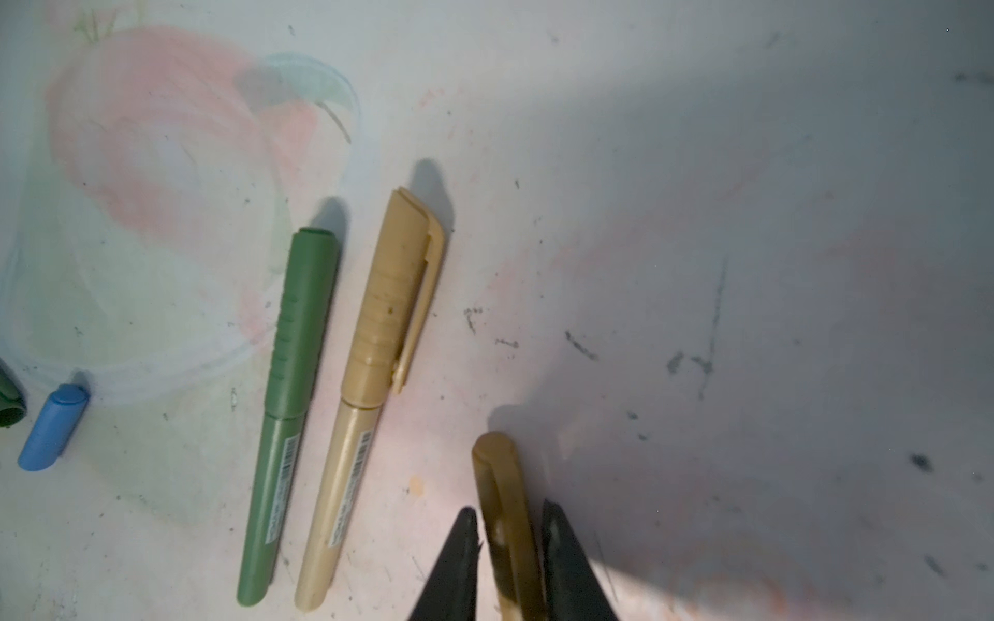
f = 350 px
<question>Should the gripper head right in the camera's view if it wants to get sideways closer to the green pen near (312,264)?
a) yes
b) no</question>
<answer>b</answer>
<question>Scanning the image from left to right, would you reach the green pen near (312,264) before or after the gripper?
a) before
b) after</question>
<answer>a</answer>
